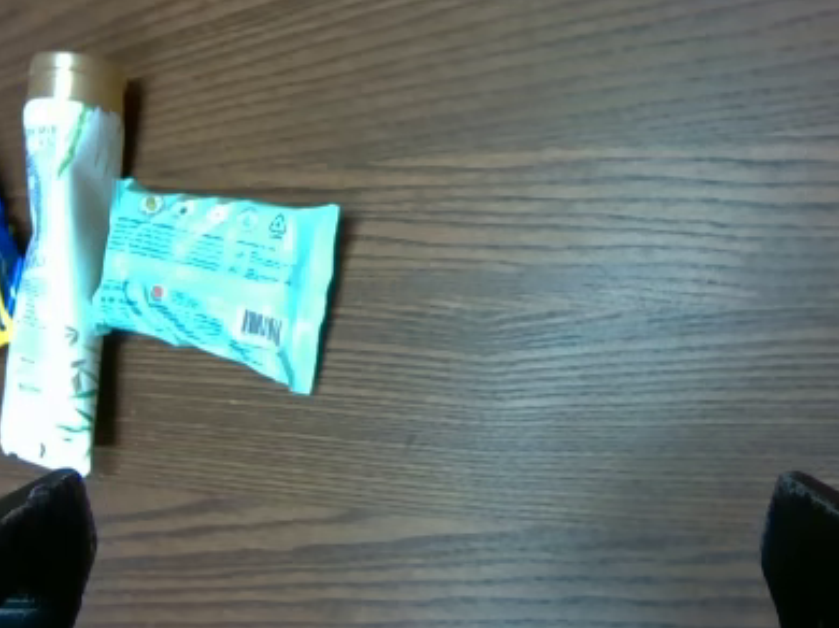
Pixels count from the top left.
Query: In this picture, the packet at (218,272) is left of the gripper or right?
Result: left
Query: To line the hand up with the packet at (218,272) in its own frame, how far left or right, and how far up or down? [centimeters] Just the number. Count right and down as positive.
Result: (-9.9, 7.4)
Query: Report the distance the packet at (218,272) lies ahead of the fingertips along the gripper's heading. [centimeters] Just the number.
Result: 22.6
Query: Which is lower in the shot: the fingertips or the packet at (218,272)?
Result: the fingertips
